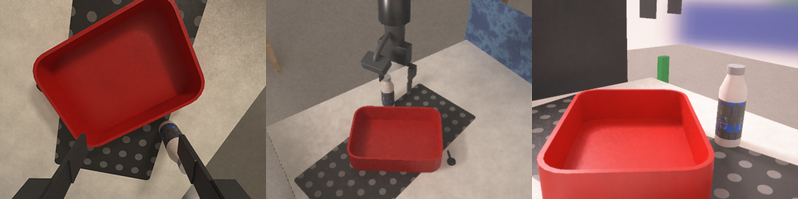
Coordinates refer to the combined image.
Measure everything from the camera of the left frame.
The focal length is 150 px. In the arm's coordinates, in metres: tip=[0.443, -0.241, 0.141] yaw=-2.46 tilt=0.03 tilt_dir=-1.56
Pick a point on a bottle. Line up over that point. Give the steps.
Bottle: pixel (171, 141)
Going straight down, the gripper lands at: (131, 93)
Gap right in the image ≈ 0.081 m
Gap up in the image ≈ -0.081 m
Image right, in the arm's axes = (cos(yaw), sin(yaw)) = (cos(-2.46), sin(-2.46)) = (-0.777, -0.630)
Image up, in the arm's axes = (-sin(yaw), cos(yaw)) = (0.630, -0.777)
Move = gap right * image right + gap up * image up = 0.081 * (-0.777, -0.630) + (-0.081) * (0.630, -0.777) = (-0.114, 0.012) m
New position = tip + move = (0.443, -0.241) + (-0.114, 0.012) = (0.329, -0.229) m
Length of the move = sqrt((-0.114)^2 + 0.012^2) = 0.115 m
Lined up to begin with (within 0.02 m)? 0.115 >= 0.02, so no
